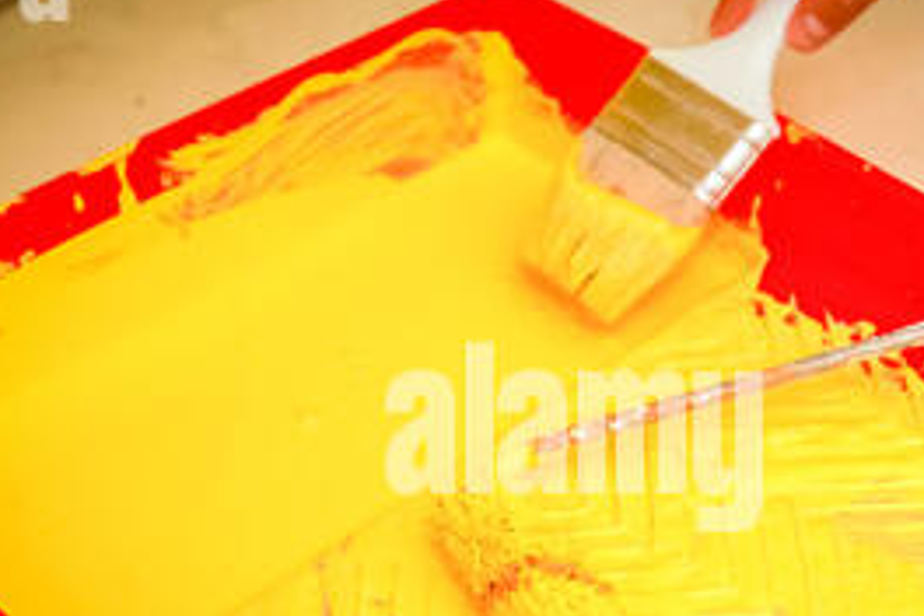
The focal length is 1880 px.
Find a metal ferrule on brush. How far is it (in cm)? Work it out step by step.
Location: (670, 145)
Opposite edges: (586, 131), (757, 155)
Size in pixels = √((757 − 586)² + (155 − 131)²) = 173 px
Actual size ≈ 6.0 cm
Distance from the camera = focal length × actual size ÷ size in pixels = 1880 × 6.0 ÷ 173 = 65.2 cm
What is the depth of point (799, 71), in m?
0.802
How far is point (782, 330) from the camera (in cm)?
69.5
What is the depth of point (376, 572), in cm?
63.4
